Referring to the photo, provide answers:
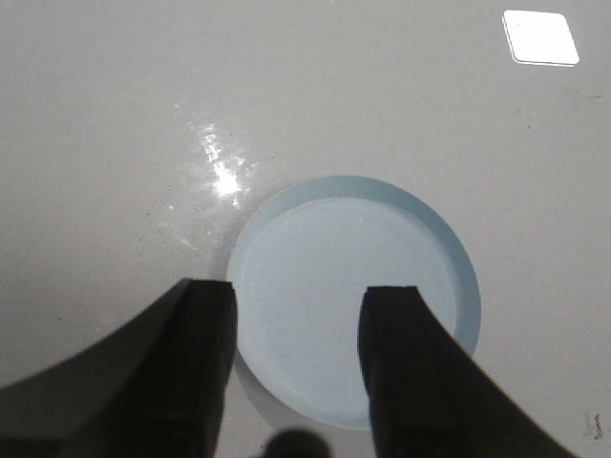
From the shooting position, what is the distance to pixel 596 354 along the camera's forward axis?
351 millimetres

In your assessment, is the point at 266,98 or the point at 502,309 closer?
the point at 502,309

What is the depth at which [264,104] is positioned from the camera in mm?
428

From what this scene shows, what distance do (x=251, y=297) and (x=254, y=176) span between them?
103 mm

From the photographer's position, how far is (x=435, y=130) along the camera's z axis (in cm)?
43.5

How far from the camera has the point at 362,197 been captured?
39.4 centimetres

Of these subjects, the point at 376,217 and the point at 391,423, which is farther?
the point at 376,217

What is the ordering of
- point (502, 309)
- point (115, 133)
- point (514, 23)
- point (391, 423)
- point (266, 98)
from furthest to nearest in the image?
point (514, 23) → point (266, 98) → point (115, 133) → point (502, 309) → point (391, 423)

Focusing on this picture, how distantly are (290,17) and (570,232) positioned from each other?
332 mm

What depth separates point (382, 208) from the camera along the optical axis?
15.44 inches

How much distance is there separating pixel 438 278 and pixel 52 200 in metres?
0.306

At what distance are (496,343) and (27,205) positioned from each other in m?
0.368

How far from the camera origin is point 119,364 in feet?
0.252

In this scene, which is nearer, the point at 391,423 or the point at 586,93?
the point at 391,423

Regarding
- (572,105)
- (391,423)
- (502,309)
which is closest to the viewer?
(391,423)

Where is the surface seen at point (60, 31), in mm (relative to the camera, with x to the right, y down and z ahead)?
(-230, -166, 442)

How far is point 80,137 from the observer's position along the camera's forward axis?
392mm

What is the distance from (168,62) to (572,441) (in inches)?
17.49

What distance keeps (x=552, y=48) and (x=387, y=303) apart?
0.499m

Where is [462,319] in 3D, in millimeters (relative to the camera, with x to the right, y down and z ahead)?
(117, 84, 353)

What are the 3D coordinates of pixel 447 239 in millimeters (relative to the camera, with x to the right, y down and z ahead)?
(113, 26, 376)

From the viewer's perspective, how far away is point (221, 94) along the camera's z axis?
428 millimetres

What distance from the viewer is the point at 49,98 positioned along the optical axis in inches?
16.00
